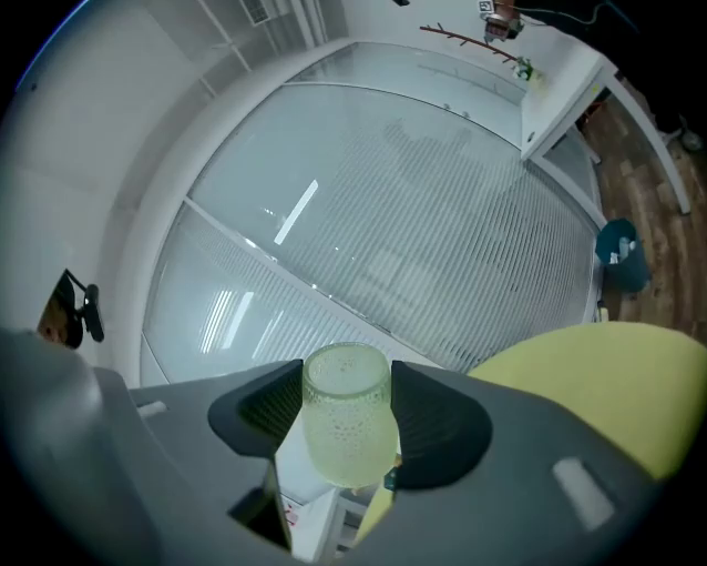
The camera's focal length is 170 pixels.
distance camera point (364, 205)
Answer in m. approx. 0.571 metres
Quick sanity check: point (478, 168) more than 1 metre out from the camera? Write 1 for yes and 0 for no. 0
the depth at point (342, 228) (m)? approx. 0.578 metres
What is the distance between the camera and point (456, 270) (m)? approx. 0.508 metres
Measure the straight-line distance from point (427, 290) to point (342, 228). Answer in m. approx. 0.359 metres
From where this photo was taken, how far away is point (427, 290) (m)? approx. 0.521 metres
